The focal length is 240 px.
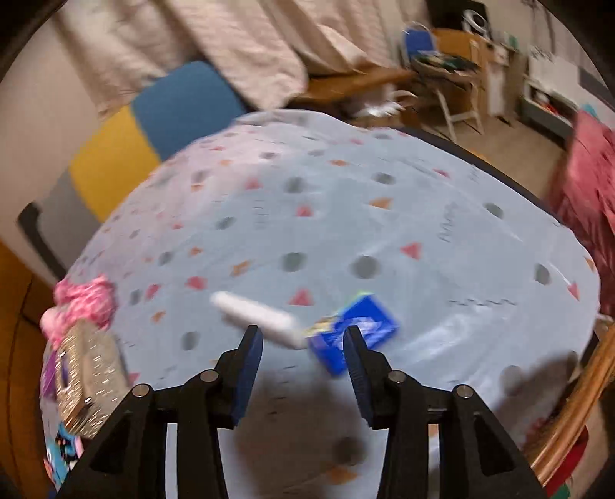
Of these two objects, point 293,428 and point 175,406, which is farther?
point 293,428

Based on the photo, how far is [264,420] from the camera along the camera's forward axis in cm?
20.1

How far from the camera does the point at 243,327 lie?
10.77 inches

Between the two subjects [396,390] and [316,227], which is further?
[316,227]

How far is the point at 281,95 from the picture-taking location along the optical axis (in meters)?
0.735

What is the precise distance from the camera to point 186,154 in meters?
0.554

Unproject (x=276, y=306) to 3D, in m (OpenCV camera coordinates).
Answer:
(-0.030, 0.045, 0.276)

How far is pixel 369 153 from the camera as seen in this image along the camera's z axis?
0.386m

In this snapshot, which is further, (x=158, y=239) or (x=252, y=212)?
(x=158, y=239)

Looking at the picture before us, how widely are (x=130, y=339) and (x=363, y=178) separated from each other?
48.6 centimetres

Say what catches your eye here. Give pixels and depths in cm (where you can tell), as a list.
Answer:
- white sponge [258,319]
- table [346,215]: 31.9 cm

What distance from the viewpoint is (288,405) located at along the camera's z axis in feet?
0.672

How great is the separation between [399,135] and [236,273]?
408mm

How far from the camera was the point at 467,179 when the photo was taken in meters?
0.288

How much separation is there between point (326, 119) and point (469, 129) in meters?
1.446

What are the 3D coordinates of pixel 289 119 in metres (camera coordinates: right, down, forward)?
(-0.037, -0.428, 0.585)

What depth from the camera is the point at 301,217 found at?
34.2 cm

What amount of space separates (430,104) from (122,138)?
1.814m
